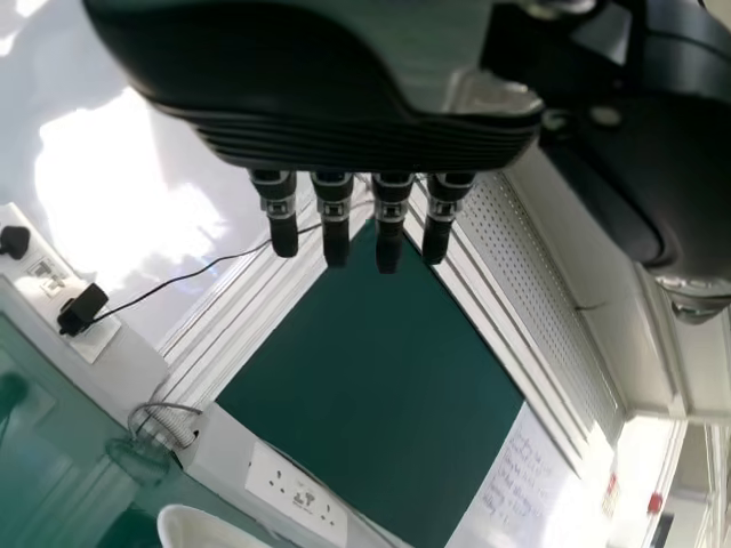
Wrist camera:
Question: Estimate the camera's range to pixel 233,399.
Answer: Approximately 62.2 centimetres.

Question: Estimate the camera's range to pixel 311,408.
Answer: Approximately 69.4 centimetres.

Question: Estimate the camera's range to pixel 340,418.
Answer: Approximately 72.8 centimetres.

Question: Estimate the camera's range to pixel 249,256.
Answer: Approximately 67.0 centimetres.

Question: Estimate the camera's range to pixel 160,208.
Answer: Approximately 59.7 centimetres.

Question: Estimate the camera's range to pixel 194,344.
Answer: Approximately 60.3 centimetres.

